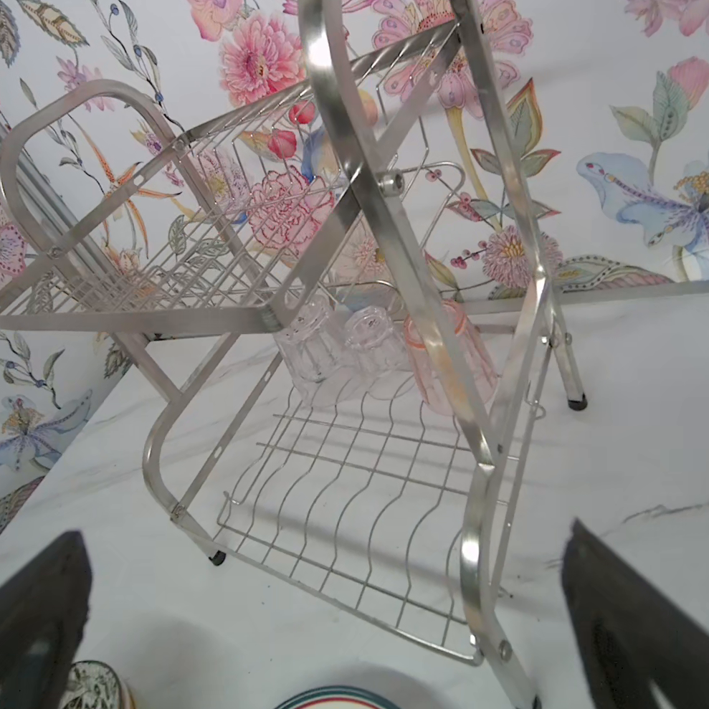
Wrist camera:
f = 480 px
- The dish rack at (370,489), left or right of the fingertips, and how much? Answer in a sentence.
- Measured left/right from the fingertips, the dish rack sits 2.1in right.
- how much further does the gripper need to advance to be level with the dish rack
Answer in a sentence.
- The along-axis distance from the fingertips to the dish rack works out to 11.1in.
